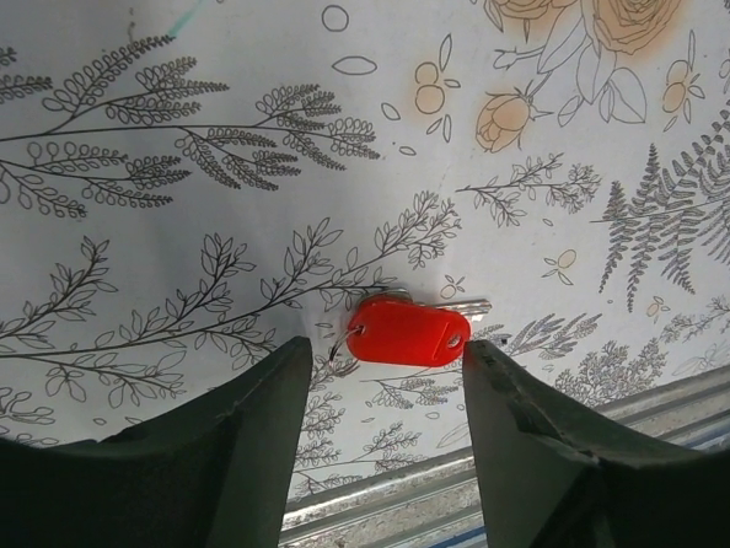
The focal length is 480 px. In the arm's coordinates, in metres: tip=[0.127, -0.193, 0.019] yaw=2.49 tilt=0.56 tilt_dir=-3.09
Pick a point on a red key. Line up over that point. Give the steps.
Red key: pixel (395, 331)
Where the gripper would land: (376, 339)
Offset right in the image ≈ 0.007 m
Offset up in the image ≈ 0.001 m
Image right, in the arm's axes = (cos(yaw), sin(yaw)) = (cos(2.49), sin(2.49)) = (-0.795, 0.606)
Image up, in the arm's axes = (-sin(yaw), cos(yaw)) = (-0.606, -0.795)
Move = offset right × image right + offset up × image up = 0.007 × (-0.795, 0.606) + 0.001 × (-0.606, -0.795) = (-0.006, 0.003) m
Target = tip + move = (0.127, -0.193) + (-0.006, 0.003) = (0.121, -0.190) m
Length of the move = √((-0.006)² + 0.003²) = 0.007 m
Lined up before the move (within 0.02 m)? 0.007 < 0.02, so yes
